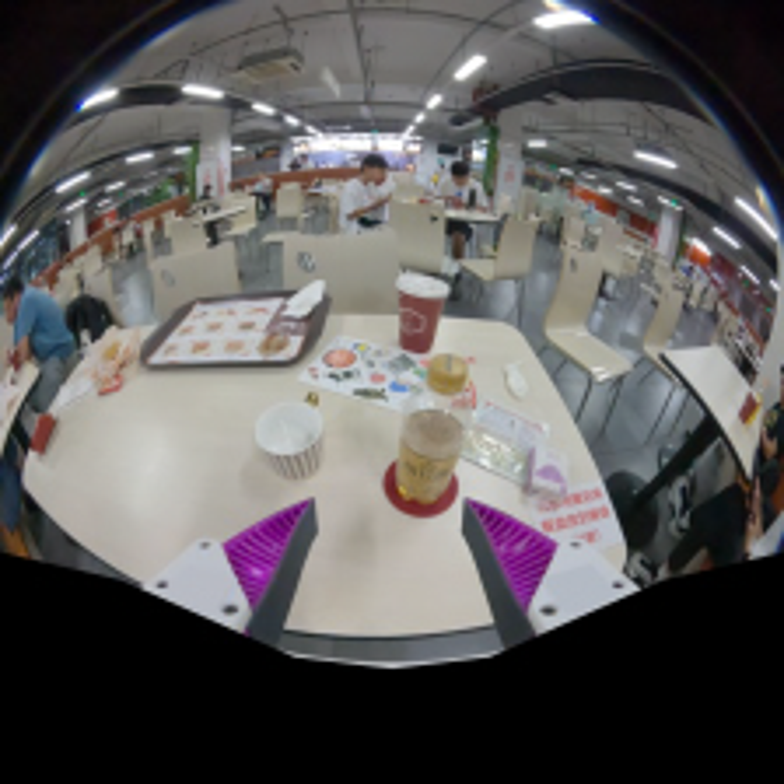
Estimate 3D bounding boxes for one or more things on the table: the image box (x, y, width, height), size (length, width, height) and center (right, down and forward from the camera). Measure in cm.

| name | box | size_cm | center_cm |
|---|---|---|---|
| striped paper cup | [256, 402, 66, 78] | [8.1, 7.9, 5.8] | [-12.2, 6.3, 35.2] |

